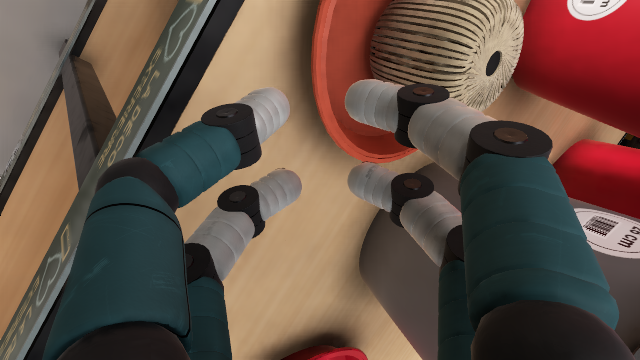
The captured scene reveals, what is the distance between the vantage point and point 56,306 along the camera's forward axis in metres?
0.19

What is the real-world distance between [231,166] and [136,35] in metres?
0.54

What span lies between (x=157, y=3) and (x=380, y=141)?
0.46 m

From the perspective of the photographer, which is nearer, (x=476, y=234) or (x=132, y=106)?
(x=476, y=234)

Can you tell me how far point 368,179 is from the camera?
134 millimetres

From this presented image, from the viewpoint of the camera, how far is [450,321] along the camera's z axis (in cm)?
8.3

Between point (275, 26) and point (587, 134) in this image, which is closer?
point (275, 26)

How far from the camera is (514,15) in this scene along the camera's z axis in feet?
0.59

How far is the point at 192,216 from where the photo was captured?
21.1 cm

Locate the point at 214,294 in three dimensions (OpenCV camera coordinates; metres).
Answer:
(-0.031, 0.033, 0.096)

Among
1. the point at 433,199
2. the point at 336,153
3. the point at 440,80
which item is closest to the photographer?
the point at 433,199

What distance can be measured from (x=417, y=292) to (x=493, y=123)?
22.7 centimetres

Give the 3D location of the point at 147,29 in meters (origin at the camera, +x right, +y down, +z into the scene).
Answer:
(-0.271, -0.237, 0.517)

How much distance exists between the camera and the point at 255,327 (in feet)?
0.99

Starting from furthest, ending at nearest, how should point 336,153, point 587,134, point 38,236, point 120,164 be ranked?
point 587,134 → point 38,236 → point 336,153 → point 120,164

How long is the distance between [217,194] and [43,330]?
0.402 ft

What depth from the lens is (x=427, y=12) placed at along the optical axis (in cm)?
18.2

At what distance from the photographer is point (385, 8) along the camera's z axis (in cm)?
21.7

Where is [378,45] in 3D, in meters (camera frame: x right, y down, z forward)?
(0.037, -0.085, 0.207)

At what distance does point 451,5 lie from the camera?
0.17 m

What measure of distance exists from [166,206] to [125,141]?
0.424 ft

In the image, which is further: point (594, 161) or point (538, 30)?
point (594, 161)

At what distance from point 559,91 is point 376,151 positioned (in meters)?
0.22
